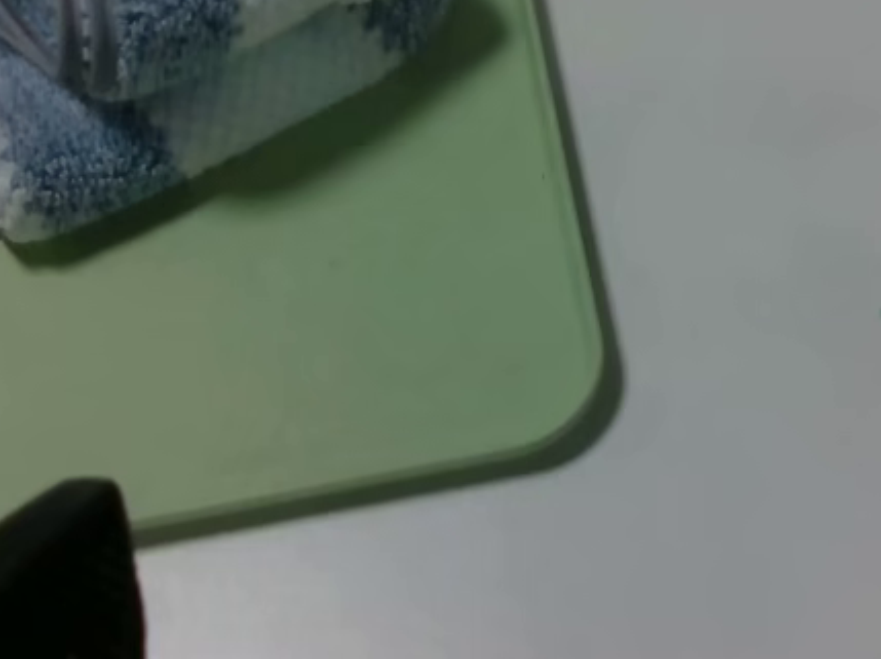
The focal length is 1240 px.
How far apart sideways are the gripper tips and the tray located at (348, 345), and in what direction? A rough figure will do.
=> 83 mm left, approximately.
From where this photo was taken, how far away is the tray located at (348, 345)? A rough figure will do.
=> The tray located at (348, 345) sits about 399 mm away.
